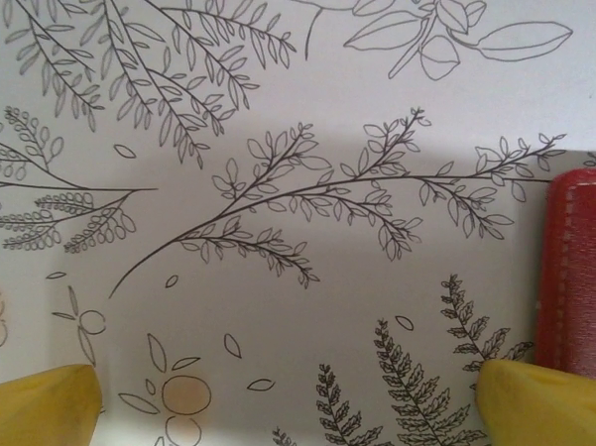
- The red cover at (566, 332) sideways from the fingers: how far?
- Maybe 2.5 in to the right.
